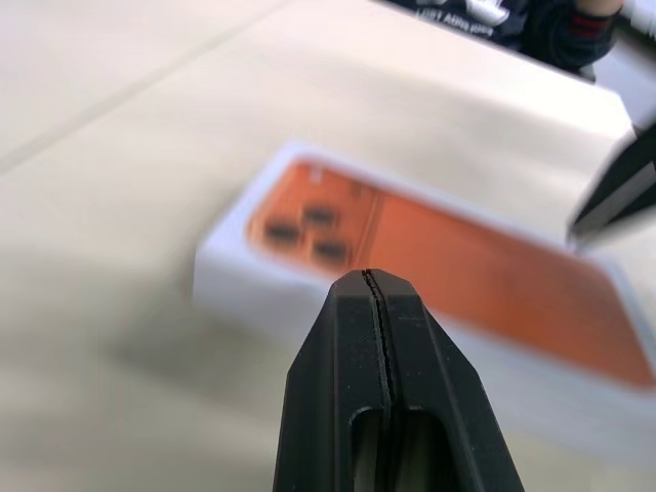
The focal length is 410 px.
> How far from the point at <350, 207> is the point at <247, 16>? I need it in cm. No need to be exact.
33 centimetres
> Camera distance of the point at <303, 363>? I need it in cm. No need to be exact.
7 centimetres
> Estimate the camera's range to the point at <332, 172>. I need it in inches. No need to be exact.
7 inches
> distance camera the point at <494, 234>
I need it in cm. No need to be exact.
18 centimetres
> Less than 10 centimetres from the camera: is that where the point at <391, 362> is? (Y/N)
Y
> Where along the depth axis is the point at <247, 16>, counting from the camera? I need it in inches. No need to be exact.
16 inches
